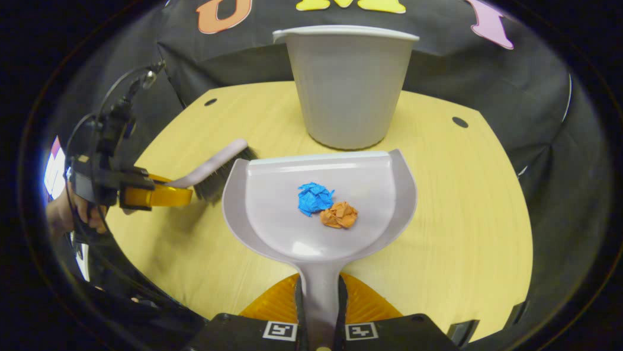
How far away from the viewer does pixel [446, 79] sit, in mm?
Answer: about 321 millimeters
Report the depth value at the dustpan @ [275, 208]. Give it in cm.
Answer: about 19 centimeters
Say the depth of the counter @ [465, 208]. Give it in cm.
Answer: about 20 centimeters
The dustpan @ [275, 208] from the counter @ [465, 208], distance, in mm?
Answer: about 239 millimeters
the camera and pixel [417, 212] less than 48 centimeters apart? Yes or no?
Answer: yes
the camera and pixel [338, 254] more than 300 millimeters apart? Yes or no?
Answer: no
